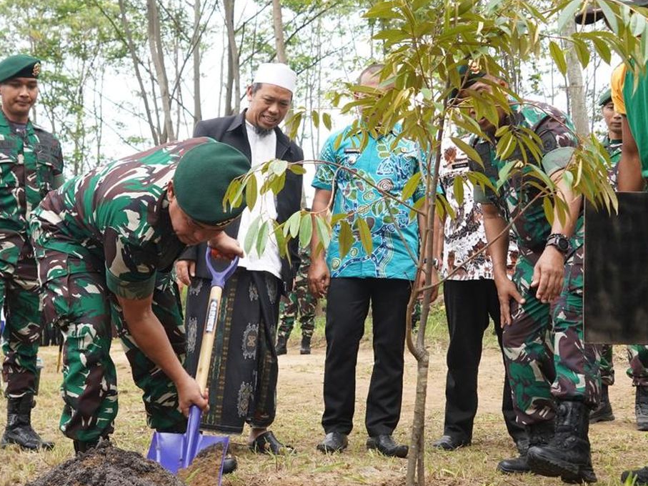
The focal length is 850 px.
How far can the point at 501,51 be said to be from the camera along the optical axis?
2.27 metres

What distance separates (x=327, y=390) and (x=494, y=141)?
1.62 metres

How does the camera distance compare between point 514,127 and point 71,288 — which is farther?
point 71,288

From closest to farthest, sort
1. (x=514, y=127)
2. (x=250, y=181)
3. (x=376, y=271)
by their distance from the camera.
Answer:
1. (x=250, y=181)
2. (x=514, y=127)
3. (x=376, y=271)

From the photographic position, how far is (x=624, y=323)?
10.6ft

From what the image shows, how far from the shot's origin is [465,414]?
4.63 m

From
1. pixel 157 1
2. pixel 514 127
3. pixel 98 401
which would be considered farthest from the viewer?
pixel 157 1

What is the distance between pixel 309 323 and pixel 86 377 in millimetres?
8806

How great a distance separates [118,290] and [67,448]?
5.71 ft

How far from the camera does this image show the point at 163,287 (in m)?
3.57

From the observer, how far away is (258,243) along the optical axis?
79.8 inches

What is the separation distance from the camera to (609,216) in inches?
128

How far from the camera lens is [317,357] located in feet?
37.0

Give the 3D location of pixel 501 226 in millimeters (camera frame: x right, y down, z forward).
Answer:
(869, -79, 4182)

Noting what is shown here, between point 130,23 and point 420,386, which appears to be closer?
point 420,386

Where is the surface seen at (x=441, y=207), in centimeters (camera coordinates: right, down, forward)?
(35, -11, 254)

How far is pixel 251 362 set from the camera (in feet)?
14.5

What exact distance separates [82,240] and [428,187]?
165 centimetres

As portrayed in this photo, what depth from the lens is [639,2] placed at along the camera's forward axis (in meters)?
3.29

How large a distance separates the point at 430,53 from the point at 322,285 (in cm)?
255

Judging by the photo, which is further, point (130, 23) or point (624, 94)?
point (130, 23)

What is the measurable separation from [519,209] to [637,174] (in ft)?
1.85

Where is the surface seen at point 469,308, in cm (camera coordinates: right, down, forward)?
(81, 36, 472)
